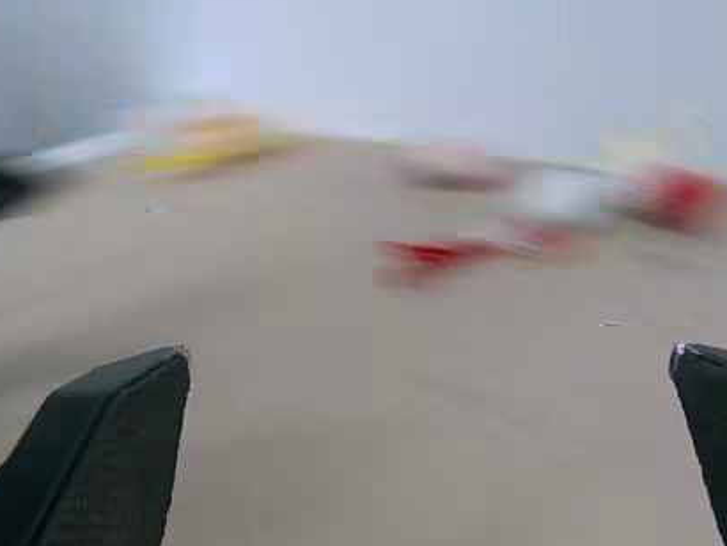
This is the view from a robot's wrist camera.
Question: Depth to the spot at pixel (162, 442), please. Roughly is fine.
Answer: The depth is 9 cm.

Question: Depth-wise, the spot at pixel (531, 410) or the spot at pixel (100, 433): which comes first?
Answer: Going with the spot at pixel (100, 433).

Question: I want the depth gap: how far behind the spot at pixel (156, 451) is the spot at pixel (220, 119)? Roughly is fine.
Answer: By about 76 cm.

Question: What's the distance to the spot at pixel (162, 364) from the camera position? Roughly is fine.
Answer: Roughly 9 cm.

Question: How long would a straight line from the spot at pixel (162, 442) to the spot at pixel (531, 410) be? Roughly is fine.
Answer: 25 cm

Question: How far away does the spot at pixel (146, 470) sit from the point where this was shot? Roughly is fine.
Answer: 8 cm.

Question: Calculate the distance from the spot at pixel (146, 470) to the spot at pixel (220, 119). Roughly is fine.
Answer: roughly 80 cm

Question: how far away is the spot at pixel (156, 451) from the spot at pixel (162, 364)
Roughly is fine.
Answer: Just about 1 cm.

